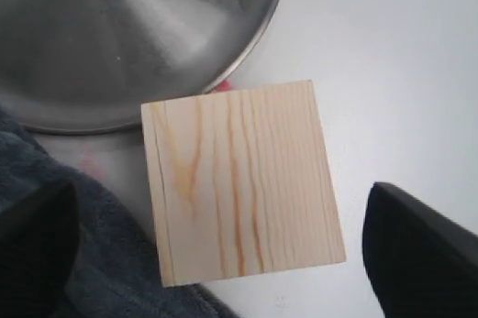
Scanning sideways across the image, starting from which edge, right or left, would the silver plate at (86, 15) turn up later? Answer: Right
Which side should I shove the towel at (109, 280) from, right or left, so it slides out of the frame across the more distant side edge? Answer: Left
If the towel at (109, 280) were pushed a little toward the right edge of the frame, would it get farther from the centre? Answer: No
